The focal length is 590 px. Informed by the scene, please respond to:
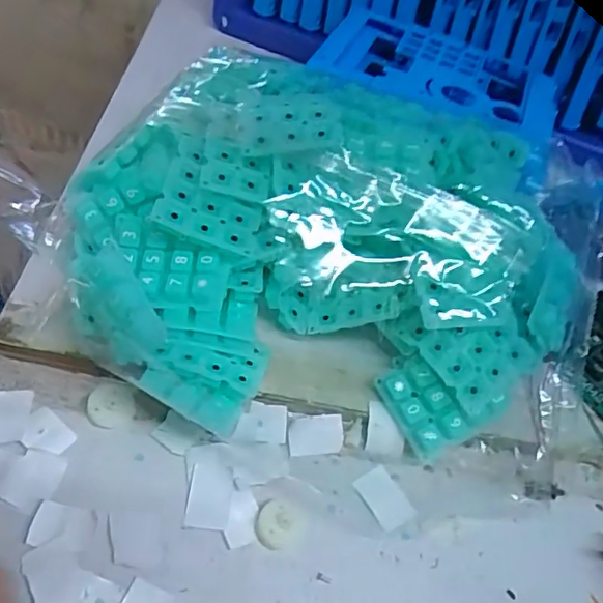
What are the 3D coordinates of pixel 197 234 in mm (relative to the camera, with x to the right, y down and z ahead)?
(-50, -32, 281)

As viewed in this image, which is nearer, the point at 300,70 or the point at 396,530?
the point at 396,530

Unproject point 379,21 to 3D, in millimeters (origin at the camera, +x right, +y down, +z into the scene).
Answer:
(60, -217, 474)

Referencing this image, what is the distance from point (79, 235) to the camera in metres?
0.30

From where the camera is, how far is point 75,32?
3.608 ft

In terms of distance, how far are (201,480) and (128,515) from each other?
0.04 meters

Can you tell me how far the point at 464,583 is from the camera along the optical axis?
0.28m

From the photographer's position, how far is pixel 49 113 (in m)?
1.26

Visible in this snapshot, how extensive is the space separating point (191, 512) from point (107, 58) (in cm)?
105.3

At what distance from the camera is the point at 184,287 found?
283 millimetres

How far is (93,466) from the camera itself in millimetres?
278

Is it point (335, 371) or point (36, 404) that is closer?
point (36, 404)

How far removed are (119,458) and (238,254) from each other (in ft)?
0.38

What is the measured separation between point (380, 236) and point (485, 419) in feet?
0.35

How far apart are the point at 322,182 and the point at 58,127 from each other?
1.16 metres

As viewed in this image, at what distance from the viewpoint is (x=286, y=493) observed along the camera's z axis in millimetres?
285

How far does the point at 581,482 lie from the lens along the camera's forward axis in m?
0.32

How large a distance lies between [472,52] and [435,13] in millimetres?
46

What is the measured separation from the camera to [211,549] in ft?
0.87

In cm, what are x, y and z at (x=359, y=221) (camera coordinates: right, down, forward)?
(2.8, -3.9, 29.7)

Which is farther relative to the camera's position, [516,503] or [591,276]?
[591,276]
